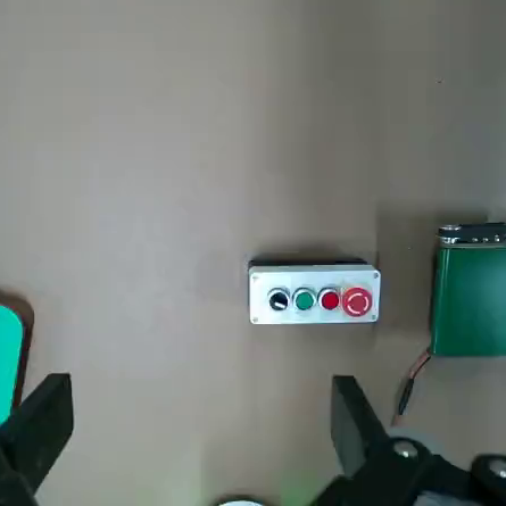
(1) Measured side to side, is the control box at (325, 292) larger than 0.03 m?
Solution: Yes
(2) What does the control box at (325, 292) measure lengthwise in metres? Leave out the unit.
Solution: 0.169
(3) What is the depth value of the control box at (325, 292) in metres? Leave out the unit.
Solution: 0.568
